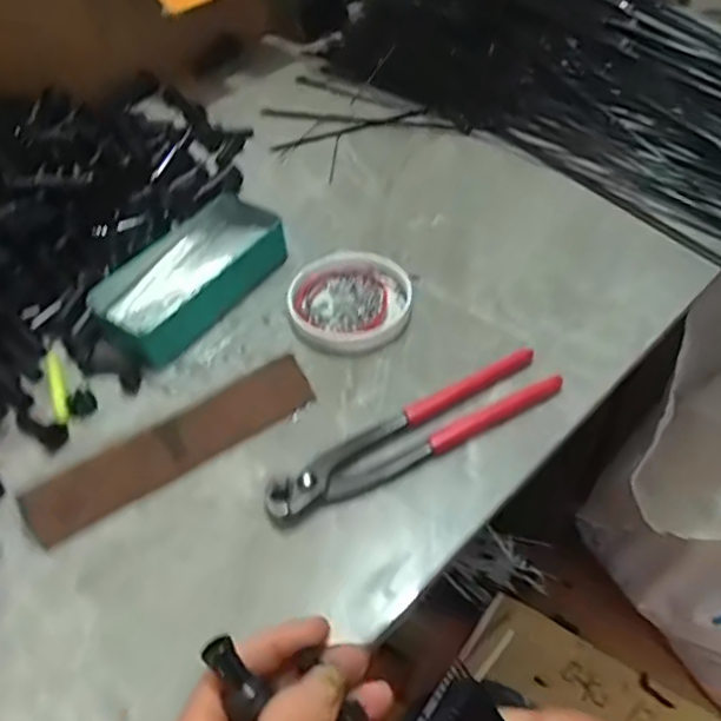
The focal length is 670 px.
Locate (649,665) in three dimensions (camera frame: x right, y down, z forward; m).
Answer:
(0.462, 0.486, 1.070)

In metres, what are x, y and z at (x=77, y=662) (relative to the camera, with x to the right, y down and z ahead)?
(-0.143, 0.153, 0.339)

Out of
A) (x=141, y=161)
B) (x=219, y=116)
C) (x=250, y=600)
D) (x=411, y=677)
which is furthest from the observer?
(x=411, y=677)

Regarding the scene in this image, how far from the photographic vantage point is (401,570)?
14.37 inches

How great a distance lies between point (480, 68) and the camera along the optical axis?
71.0 centimetres

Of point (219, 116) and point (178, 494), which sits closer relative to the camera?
point (178, 494)

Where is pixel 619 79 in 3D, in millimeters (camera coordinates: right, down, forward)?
(245, -267, 636)

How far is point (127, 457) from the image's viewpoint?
1.312 feet

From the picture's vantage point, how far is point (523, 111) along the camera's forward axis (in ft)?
2.230

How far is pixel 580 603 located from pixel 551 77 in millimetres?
840

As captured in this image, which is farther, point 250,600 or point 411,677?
point 411,677

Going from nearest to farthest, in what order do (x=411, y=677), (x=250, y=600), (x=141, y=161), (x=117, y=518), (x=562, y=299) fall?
(x=250, y=600), (x=117, y=518), (x=562, y=299), (x=141, y=161), (x=411, y=677)

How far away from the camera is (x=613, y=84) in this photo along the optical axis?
632 millimetres

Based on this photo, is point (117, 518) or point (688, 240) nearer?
point (117, 518)

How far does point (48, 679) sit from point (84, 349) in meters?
0.219

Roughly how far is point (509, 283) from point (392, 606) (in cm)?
26.3

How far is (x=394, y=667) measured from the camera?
1.062m

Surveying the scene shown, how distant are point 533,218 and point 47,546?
1.422ft

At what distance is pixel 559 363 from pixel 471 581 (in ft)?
2.480

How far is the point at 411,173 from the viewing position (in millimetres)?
625

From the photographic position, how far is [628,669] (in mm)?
1067

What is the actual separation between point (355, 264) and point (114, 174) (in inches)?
9.93

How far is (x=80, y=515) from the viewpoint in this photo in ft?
1.283
